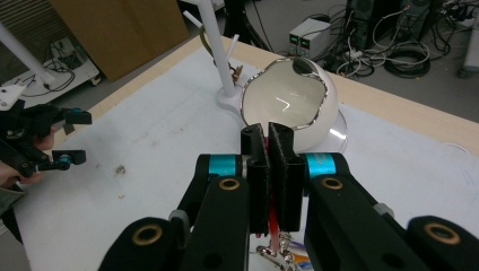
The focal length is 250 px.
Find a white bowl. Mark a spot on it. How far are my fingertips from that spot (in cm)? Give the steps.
Where the fingertips would meet: pixel (258, 149), depth ≈ 11.2 cm
White bowl: pixel (289, 98), depth ≈ 38.4 cm
Forward = object depth - fingertip depth = 38.4 - 11.2 = 27.2 cm
Right of the fingertips ≈ 7.0 cm
Down from the fingertips ≈ -6.3 cm
Distance = sqrt(forward^2 + right^2 + down^2) = sqrt(27.2^2 + 7.0^2 + (-6.3)^2) = 28.8 cm
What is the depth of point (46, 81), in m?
1.839
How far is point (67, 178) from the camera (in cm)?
43.9
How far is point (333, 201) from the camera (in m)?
0.063
